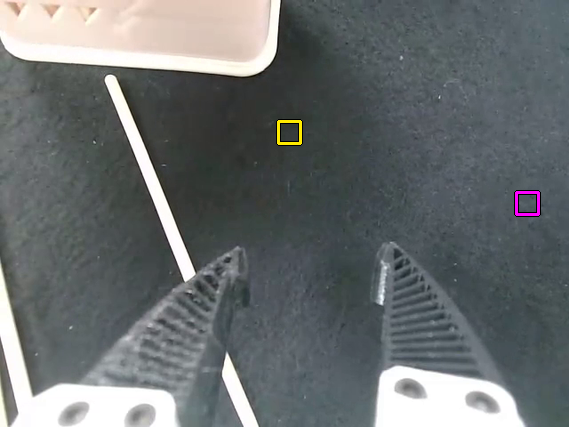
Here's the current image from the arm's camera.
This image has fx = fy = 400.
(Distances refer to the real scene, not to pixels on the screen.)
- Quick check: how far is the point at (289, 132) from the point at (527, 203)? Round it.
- roughly 12 cm
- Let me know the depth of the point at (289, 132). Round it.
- roughly 20 cm
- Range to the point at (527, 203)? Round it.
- roughly 20 cm
